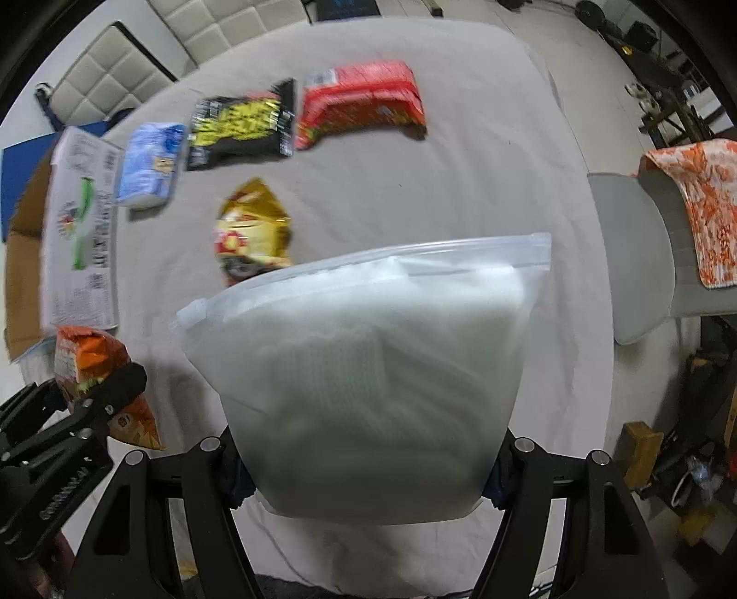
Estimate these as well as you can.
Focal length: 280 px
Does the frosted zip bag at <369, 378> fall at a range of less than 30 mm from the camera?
no
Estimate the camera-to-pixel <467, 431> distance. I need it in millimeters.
71
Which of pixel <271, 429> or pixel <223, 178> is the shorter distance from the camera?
pixel <271, 429>
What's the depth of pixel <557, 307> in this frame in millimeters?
184
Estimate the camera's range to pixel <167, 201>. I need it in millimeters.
222
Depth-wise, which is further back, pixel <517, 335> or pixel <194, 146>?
pixel <194, 146>
